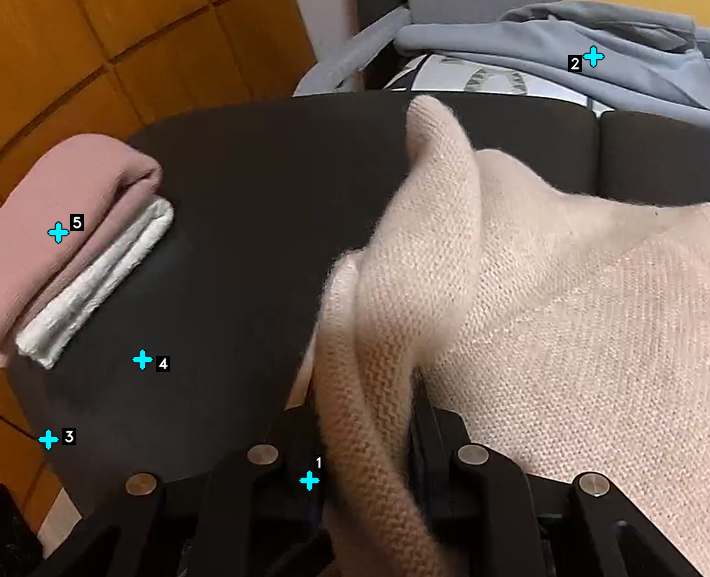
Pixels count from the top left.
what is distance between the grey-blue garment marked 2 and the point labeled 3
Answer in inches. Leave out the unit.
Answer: 35.5
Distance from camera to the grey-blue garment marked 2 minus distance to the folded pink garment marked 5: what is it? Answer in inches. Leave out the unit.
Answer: 8.3
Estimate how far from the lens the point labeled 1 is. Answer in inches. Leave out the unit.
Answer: 2.9
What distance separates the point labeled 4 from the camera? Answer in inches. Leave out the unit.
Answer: 11.4
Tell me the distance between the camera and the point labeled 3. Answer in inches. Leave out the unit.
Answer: 10.3
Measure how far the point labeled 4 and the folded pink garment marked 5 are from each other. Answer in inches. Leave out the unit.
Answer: 6.2
